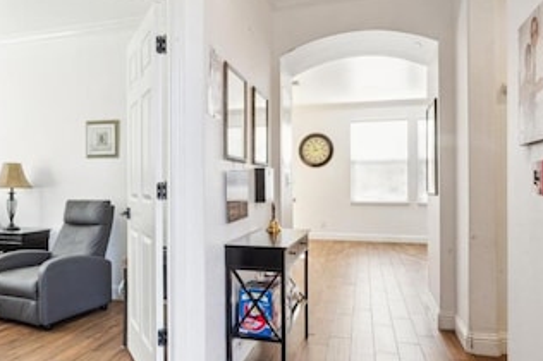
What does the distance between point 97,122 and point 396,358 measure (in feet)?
11.1

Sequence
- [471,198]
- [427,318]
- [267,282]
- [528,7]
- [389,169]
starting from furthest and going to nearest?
[389,169] → [427,318] → [471,198] → [267,282] → [528,7]

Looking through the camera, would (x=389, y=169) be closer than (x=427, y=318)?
No

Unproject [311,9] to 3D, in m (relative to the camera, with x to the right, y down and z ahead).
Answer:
(0.32, -1.48, 4.05)

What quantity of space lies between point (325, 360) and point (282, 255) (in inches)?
37.0

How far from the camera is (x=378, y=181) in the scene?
9198mm

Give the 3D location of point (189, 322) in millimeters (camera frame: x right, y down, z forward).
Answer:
(-404, 689, 2149)

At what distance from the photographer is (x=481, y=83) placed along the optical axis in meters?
3.17

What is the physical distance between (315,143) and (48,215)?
594cm

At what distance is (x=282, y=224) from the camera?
446 cm

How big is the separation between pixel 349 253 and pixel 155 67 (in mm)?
5953

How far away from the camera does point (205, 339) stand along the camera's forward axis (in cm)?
220

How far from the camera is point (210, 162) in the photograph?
7.72ft

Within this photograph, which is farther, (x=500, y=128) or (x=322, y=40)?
(x=322, y=40)

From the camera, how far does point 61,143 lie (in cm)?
445

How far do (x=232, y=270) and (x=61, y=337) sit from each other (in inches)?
62.6

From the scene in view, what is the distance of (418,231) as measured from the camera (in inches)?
354

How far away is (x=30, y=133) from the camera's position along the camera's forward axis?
14.8 feet

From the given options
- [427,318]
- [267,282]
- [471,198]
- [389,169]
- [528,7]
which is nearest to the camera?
[528,7]

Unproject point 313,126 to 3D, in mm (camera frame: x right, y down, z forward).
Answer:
(793, -1088, 9405)

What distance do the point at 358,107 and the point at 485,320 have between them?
21.2ft

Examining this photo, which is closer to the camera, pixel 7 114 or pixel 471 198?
pixel 471 198

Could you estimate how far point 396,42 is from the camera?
4.21 meters
